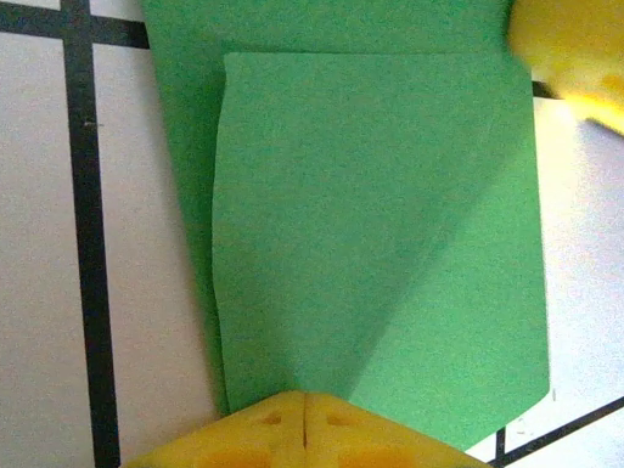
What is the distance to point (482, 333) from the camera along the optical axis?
12.3 cm

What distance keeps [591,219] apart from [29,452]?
0.153m

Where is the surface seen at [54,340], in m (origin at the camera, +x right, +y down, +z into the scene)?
(-0.039, 0.016, 0.070)

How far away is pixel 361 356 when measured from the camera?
10.2cm

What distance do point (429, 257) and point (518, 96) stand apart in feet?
0.158

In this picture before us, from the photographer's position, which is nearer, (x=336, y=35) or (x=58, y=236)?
(x=58, y=236)

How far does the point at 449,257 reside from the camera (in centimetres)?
11.4

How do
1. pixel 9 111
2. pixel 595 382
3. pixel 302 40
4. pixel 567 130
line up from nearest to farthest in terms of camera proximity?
pixel 9 111 < pixel 302 40 < pixel 567 130 < pixel 595 382

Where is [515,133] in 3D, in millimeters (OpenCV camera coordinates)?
(51, -25, 123)

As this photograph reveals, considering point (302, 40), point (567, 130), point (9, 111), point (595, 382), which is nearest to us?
point (9, 111)

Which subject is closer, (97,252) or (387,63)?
(97,252)

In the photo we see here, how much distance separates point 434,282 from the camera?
113 millimetres

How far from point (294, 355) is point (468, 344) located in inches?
2.01

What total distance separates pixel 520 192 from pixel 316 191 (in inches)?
2.48

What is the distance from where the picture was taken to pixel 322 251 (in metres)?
0.094

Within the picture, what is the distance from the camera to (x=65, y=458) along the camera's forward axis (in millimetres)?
72

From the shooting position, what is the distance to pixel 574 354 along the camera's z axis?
0.487 ft

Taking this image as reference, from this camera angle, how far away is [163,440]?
0.080 m

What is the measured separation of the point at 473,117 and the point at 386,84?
0.027 metres

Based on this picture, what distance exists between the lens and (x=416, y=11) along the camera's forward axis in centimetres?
10.2

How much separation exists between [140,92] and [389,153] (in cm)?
5.1

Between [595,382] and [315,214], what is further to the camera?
[595,382]

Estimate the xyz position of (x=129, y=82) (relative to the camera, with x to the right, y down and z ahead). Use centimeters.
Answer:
(-2.8, -2.3, 7.2)
